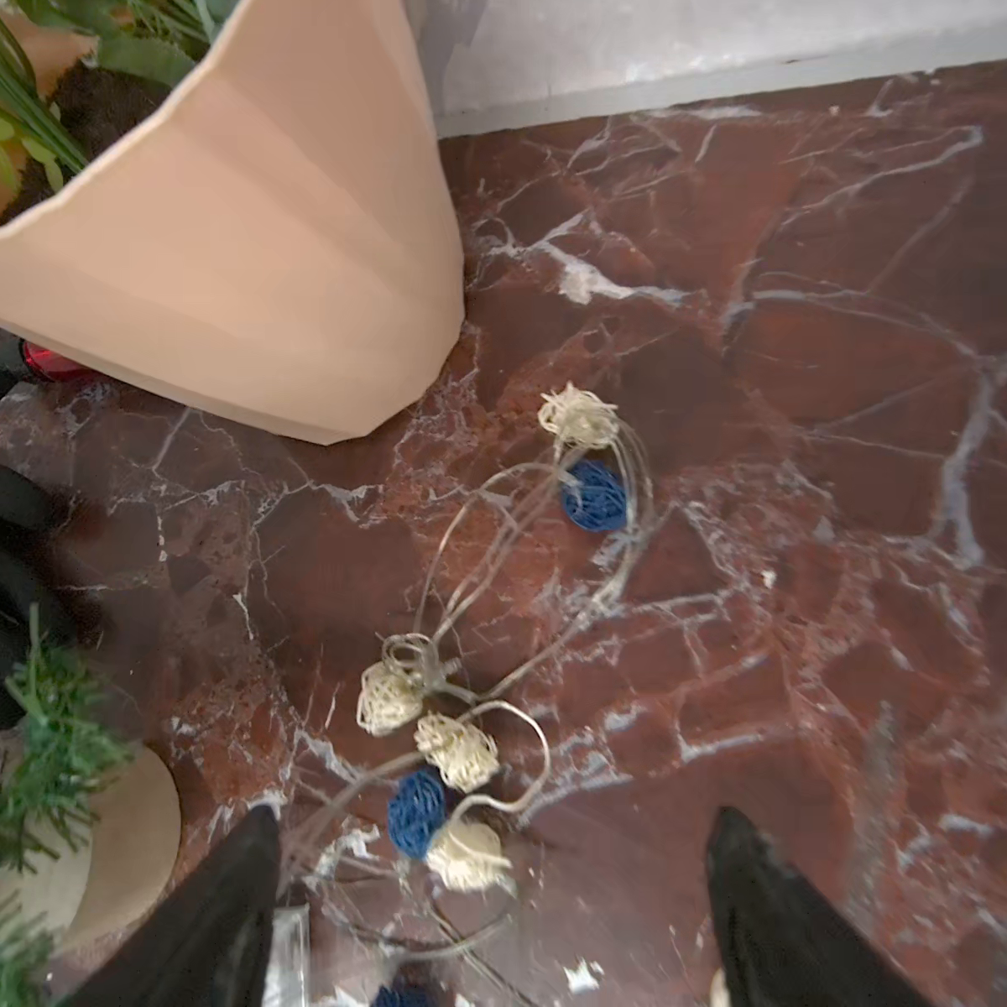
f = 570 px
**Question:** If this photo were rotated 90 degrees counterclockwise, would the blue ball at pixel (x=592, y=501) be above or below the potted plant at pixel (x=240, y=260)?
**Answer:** Above.

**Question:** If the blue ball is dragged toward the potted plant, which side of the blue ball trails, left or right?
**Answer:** Right.

